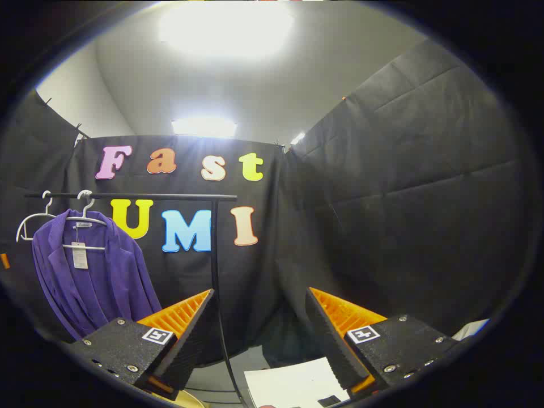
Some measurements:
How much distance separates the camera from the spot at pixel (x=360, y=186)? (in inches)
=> Around 26.5 in
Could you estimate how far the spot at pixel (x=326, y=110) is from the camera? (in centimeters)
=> Around 289.3 cm
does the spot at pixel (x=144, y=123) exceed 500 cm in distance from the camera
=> No
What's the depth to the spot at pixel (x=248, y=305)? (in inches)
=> Around 43.7 in
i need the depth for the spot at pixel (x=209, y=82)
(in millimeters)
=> Around 1992 mm
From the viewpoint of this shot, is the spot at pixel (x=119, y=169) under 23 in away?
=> No
